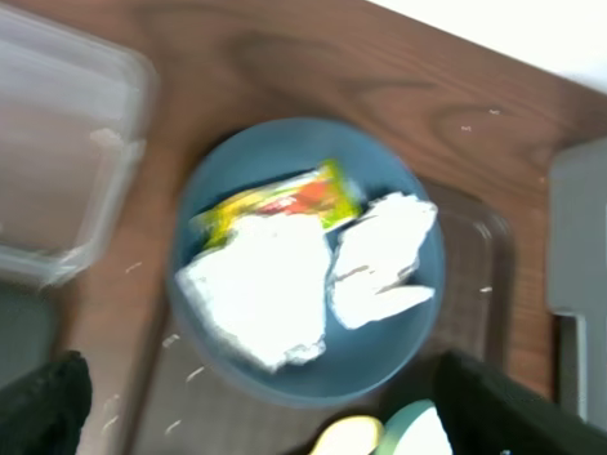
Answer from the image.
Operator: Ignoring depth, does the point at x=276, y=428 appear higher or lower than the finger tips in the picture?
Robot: Lower.
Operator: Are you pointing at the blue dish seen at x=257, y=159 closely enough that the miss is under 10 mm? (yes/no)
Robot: No.
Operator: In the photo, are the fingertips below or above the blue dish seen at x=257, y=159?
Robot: Below.
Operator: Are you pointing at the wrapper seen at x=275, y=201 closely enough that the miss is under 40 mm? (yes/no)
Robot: No.
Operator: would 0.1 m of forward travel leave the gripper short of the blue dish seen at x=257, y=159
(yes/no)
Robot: Yes.
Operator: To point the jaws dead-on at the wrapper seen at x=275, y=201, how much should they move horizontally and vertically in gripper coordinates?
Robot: Right 0.01 m, then down 0.06 m.
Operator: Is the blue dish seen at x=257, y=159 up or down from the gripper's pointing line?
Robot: Down.
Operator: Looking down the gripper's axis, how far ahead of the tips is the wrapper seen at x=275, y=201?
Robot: Roughly 0.23 m.
